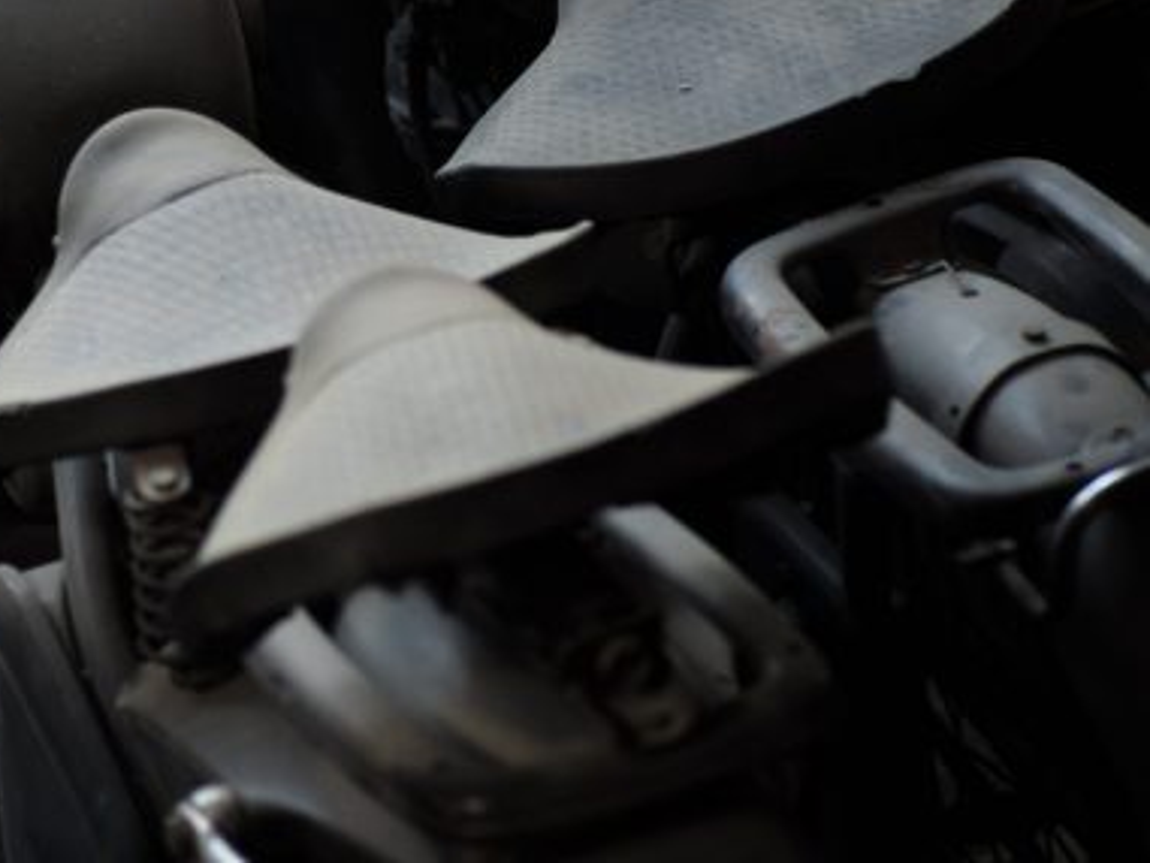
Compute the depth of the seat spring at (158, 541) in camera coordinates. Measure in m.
1.74
